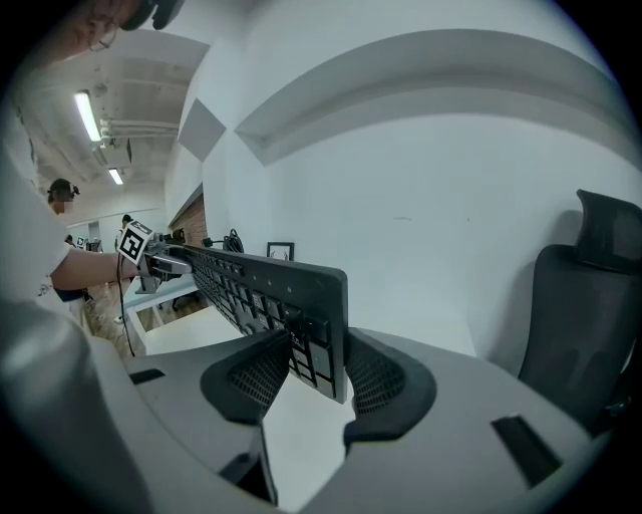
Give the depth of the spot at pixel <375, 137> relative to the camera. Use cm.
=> ~36.8 cm
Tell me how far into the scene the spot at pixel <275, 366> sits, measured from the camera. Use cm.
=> ~7.8 cm
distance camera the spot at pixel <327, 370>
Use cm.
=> ~8.7 cm
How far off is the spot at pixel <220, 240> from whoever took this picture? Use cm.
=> ~64.1 cm
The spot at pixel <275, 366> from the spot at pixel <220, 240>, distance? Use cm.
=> ~73.0 cm
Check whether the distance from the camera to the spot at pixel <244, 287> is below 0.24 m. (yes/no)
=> yes
